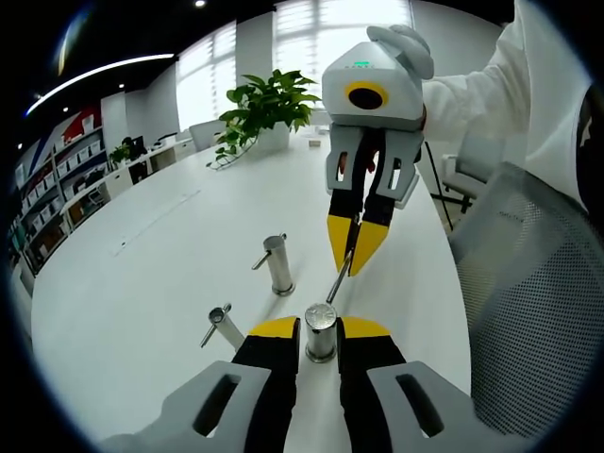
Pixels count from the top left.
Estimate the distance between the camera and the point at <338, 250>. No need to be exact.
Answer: 16cm.
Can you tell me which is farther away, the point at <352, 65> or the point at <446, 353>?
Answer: The point at <446, 353>.
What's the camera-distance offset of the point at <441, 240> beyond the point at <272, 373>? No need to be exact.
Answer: 21cm.
